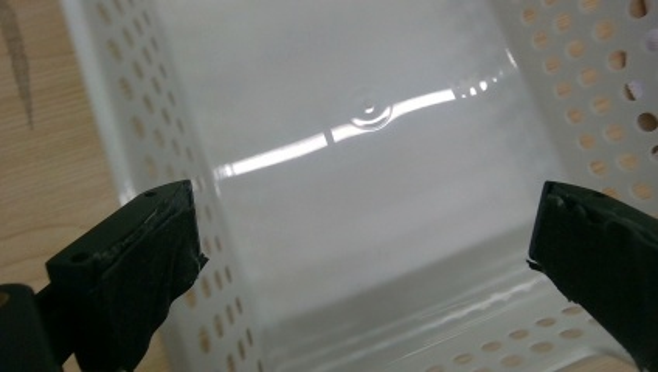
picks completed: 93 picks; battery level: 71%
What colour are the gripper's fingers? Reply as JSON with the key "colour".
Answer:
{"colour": "black"}
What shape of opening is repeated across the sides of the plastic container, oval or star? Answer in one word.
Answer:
Oval
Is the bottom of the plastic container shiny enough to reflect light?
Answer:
Yes, it reflects light.
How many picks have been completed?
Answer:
93 picks have been completed.
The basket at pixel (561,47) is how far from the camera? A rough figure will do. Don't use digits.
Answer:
seventeen centimetres
